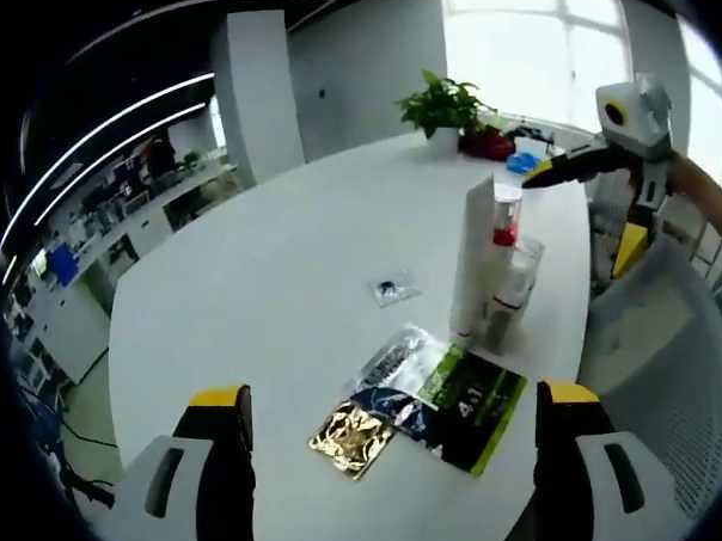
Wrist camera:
Input: Say which is more distant from the camera: pixel (234,356) or pixel (561,140). Answer in a sentence.
Output: Pixel (561,140) is further away.
Input: From the camera's point of view, is pixel (434,352) more than 600 millimeters away? Yes or no?
Output: no
Input: Along the viewing direction, how far away is pixel (544,123), in millimetres? Tell me briefly.
Output: Around 1394 millimeters.
Input: What's the additional depth of pixel (544,99) compared with pixel (506,246), in millimetres? Tell me briefly.
Output: Something like 1097 millimeters.
